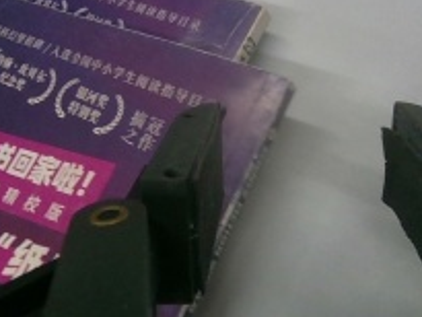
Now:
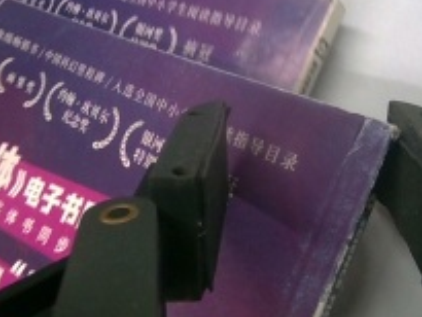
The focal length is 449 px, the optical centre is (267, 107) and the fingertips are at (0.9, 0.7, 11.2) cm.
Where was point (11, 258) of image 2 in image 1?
out of view
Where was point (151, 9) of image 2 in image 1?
[101, 2]
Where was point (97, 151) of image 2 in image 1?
[33, 106]
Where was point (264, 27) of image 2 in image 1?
[203, 25]
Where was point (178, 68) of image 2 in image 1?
[112, 35]
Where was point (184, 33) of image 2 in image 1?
[131, 24]
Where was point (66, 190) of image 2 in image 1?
out of view
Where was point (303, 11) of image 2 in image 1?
[237, 15]
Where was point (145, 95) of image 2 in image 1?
[81, 57]
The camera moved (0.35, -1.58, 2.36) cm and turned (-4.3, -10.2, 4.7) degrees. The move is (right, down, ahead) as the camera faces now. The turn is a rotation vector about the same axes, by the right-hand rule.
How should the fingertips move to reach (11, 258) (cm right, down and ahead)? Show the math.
Same point in image 1: out of view, so can't triangulate
Depth by eye ~ 13.9 cm
Right of the camera = (x - centre x) * depth / focal length = (11 - 267) * 13.9 / 449 = -7.9 cm
Down from the camera = (y - centre y) * depth / focal length = (258 - 107) * 13.9 / 449 = 4.7 cm
Offset = (right, down, depth) - fingertips = (-7.9, 4.7, 13.9) - (0.9, 0.7, 11.2) = (-8.8, 4.0, 2.7) cm
Between the fingers? no
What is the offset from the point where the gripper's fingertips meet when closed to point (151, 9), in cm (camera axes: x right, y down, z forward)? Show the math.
Same point in image 1: (101, 2)
Lens distortion: small
With the camera's turn undone = (101, 2) rotated by (4.3, 10.2, -4.7) degrees = (176, -18)
Shift in y = -18 - 9 = -27 px
Pixels from centre = -18 - 107 = -125 px
Depth = (focal length * move down - pixels from centre * move ahead) / shift = (449 * (-1.58) - (-125) * 2.36) / (-27) = (-709.42 - (-295)) / (-27) = -414.42 / (-27) = 15.3 cm
Right of the camera = (x - centre x) * depth / focal length = (151 - 267) * 15.3 / 449 = -4.0 cm
Down from the camera = (y - centre y) * depth / focal length = (9 - 107) * 15.3 / 449 = -3.3 cm
Offset = (right, down, depth) - fingertips = (-4.0, -3.3, 15.3) - (0.9, 0.7, 11.2) = (-4.9, -4.0, 4.1) cm
Between the fingers? no
